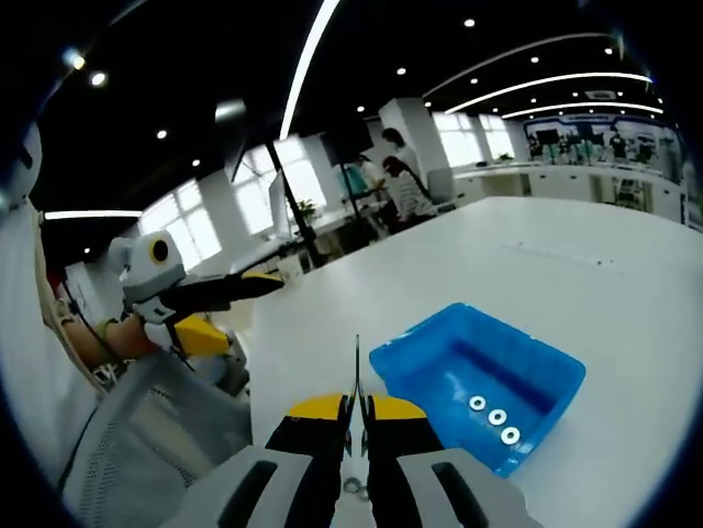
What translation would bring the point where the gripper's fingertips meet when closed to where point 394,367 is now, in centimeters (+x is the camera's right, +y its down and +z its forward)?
(3.8, 2.7, 10.2)

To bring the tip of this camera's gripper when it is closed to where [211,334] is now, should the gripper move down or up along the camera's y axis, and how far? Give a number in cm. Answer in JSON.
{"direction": "up", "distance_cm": 2.6}

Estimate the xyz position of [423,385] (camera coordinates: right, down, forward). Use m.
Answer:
(0.071, 0.107, 0.215)

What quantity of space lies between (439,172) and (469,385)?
2.479 meters

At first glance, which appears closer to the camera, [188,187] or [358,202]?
[358,202]

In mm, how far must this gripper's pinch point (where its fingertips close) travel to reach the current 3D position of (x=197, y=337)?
118

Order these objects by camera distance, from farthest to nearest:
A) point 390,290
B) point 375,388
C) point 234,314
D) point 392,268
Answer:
1. point 234,314
2. point 392,268
3. point 390,290
4. point 375,388

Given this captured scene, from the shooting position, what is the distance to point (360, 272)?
59.7 centimetres

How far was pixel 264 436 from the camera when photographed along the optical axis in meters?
0.209

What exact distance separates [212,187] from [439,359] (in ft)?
15.177

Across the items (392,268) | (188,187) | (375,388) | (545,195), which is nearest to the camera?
(375,388)

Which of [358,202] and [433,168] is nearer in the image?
[358,202]

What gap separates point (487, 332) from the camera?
7.95 inches

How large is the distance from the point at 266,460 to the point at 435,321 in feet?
0.715

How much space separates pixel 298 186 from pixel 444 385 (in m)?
4.406

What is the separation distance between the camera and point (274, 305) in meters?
0.591

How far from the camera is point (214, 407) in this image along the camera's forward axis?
219 mm

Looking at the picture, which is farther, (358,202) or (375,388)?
(358,202)

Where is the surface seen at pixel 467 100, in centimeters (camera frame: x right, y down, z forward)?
(253.1, -407.5, 353.1)

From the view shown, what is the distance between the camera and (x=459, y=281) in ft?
1.266

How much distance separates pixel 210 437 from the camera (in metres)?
0.181

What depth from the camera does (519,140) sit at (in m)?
4.249

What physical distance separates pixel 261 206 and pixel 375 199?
8.384 feet

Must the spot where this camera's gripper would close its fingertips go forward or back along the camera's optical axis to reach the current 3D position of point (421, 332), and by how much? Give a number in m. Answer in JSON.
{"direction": "forward", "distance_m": 0.106}

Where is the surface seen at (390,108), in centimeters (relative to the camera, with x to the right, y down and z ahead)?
(64.2, -311.1, 325.7)

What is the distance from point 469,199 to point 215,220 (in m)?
4.291

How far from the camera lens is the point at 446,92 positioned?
10.551 ft
